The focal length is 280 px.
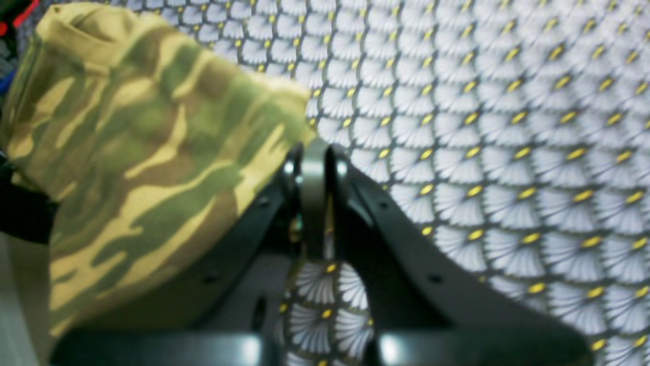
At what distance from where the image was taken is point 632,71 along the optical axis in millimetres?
183

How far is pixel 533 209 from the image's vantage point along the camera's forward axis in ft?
0.546

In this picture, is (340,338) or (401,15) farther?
(401,15)

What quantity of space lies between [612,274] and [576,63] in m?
0.142

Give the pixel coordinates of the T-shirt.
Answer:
[131,152]

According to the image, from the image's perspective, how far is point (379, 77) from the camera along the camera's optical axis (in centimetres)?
21.8

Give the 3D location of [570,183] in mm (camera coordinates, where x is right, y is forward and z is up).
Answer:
(148, 167, 0)

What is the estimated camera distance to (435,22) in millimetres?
227

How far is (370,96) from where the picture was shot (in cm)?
21.4

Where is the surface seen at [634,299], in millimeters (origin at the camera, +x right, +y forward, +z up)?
(162, 143, -61)

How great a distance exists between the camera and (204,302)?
51 mm

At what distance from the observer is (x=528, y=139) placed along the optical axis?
0.593ft

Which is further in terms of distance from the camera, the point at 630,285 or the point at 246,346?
the point at 630,285

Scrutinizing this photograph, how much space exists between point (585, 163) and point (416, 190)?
0.103m

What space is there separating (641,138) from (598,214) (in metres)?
0.058

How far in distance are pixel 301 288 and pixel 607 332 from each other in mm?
165

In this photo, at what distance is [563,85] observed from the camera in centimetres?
18.8
